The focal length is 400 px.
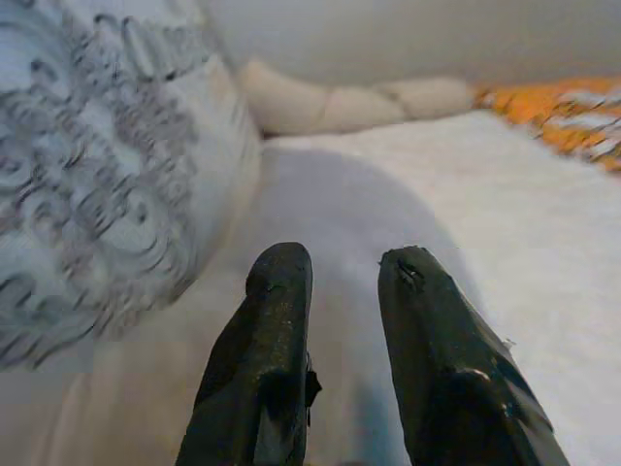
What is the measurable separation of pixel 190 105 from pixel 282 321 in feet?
1.213

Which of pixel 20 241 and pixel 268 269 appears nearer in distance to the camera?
pixel 268 269

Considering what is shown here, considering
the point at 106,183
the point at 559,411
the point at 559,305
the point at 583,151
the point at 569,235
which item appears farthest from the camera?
the point at 583,151

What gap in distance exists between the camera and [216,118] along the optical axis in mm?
467

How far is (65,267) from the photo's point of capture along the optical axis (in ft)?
0.533

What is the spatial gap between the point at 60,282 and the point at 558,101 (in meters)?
1.394

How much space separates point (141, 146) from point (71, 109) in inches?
2.24

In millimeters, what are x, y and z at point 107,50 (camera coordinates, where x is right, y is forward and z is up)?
(-134, 256, 120)

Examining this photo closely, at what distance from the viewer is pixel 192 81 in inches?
17.21

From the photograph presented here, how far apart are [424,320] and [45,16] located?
246 mm

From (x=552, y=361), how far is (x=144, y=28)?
0.474 metres

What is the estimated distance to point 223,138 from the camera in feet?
1.496

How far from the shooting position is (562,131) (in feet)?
3.128

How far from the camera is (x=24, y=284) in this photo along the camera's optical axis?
0.143m

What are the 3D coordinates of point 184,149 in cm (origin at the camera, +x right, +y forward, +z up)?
(-10.6, 32.4, 7.0)

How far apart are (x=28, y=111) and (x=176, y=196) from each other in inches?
4.42

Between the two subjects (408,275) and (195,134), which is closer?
(408,275)

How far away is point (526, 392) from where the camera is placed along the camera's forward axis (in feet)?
0.199

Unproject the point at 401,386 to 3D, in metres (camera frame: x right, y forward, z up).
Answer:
(0.017, 0.076, -0.029)

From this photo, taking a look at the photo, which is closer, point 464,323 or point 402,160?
point 464,323

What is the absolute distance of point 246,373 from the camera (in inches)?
2.37

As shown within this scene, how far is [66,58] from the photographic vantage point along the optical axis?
21.0 centimetres

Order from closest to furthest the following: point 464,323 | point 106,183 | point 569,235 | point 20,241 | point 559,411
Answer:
point 464,323 < point 20,241 < point 106,183 < point 559,411 < point 569,235
